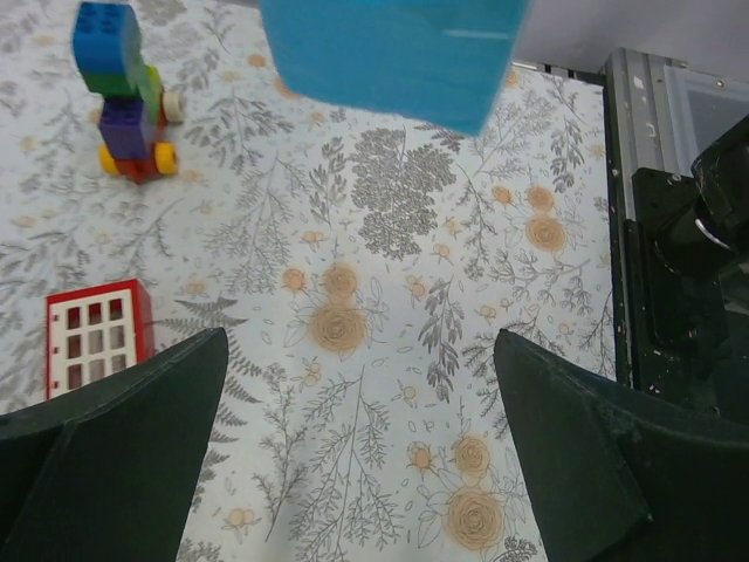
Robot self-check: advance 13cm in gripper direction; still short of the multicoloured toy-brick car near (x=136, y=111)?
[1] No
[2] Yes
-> [2]
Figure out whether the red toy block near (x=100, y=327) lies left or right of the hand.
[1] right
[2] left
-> [2]
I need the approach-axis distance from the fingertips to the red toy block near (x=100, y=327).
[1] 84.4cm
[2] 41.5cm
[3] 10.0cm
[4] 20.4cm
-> [3]
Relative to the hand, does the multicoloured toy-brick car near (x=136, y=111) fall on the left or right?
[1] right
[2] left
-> [2]
